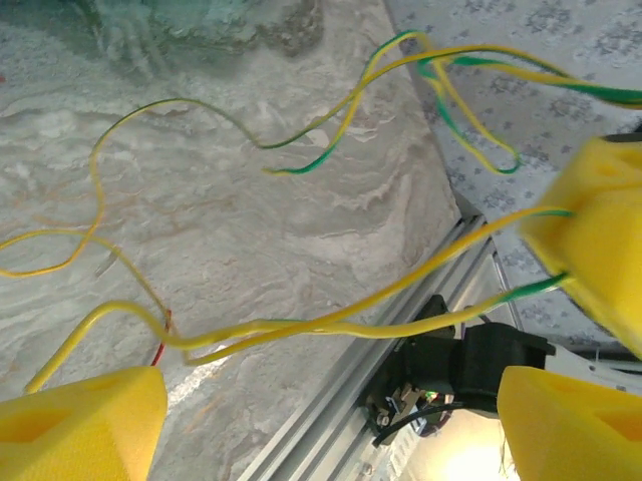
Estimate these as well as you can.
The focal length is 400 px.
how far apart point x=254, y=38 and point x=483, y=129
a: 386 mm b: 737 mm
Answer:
a
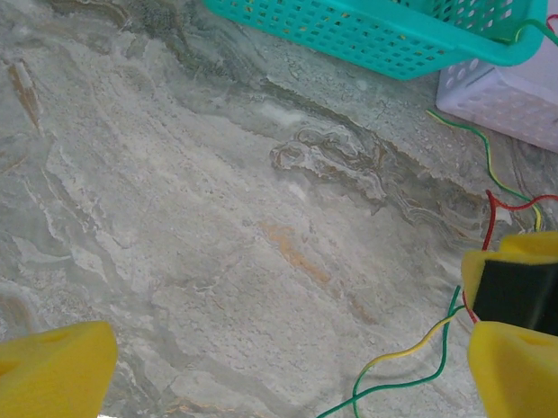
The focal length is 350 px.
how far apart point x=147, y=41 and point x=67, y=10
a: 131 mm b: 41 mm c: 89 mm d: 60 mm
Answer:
d
